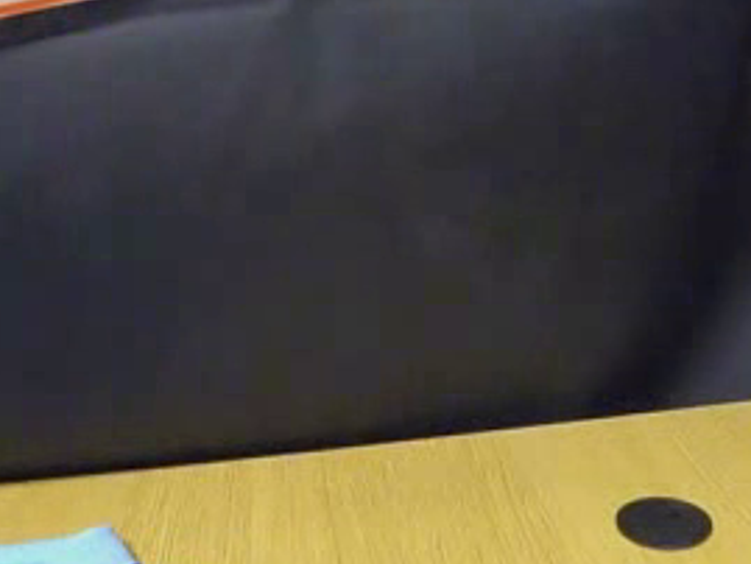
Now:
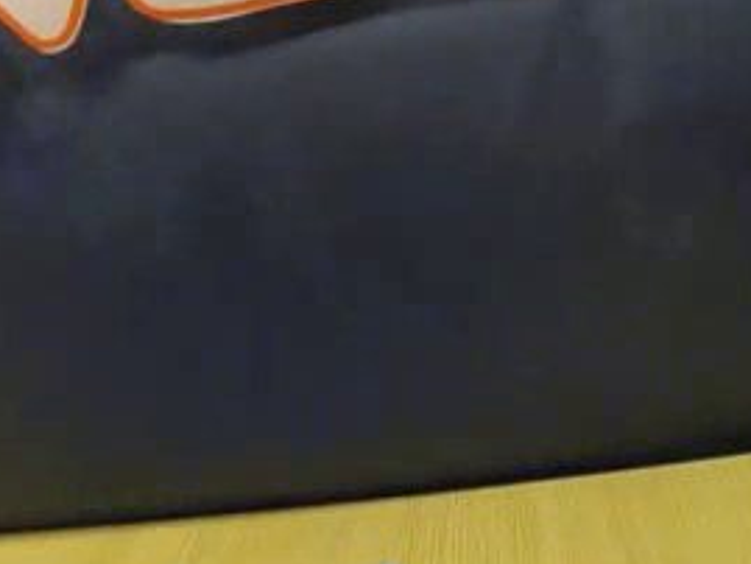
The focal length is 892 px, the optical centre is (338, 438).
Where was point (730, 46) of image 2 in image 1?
[443, 53]
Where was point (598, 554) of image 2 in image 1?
[297, 517]
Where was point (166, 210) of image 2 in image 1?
out of view
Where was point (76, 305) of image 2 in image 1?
out of view
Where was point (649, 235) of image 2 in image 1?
[355, 226]
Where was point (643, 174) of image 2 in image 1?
[351, 169]
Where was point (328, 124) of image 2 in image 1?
[63, 119]
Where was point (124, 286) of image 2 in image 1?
out of view
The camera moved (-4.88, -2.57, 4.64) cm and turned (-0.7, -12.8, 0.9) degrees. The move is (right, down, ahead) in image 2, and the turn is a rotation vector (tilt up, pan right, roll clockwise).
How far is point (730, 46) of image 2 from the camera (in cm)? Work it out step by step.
Match in image 1: (443, 53)
Lens distortion: too large to triangulate
Depth ~ 40.4 cm
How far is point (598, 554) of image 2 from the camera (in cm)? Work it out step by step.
Match in image 1: (297, 517)
Lens distortion: too large to triangulate
Depth ~ 46.7 cm
